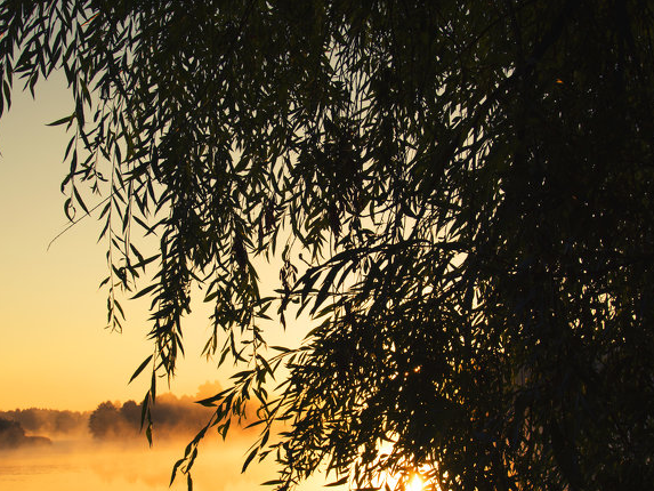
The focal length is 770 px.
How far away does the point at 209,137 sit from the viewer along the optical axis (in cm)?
221

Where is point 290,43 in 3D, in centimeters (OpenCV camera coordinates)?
(-10, -56, 218)

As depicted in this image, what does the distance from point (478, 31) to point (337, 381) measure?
89 cm

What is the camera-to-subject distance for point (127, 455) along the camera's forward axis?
117ft

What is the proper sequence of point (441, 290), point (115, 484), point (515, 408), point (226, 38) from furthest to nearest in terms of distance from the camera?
1. point (115, 484)
2. point (226, 38)
3. point (441, 290)
4. point (515, 408)

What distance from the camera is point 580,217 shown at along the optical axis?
1326 millimetres

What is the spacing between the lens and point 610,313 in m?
1.54

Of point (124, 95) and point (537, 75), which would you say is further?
point (124, 95)

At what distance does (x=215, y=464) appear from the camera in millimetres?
31790

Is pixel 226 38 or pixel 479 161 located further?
pixel 226 38

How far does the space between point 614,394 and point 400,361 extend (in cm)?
41

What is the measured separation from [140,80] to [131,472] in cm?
2329

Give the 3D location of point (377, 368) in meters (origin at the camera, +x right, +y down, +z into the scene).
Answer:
(0.10, 0.26, 1.61)

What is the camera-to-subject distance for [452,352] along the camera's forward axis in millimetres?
1562

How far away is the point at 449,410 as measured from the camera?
1.49m

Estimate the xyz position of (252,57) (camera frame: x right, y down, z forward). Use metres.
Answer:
(-0.20, -0.51, 2.13)

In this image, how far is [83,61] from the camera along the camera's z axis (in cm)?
216

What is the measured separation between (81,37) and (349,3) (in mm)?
781

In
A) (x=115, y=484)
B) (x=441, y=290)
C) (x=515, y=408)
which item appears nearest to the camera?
(x=515, y=408)

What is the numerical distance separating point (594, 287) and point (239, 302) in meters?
1.16

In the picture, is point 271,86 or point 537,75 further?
point 271,86

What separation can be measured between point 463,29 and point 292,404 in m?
1.07

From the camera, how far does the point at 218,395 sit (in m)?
1.82
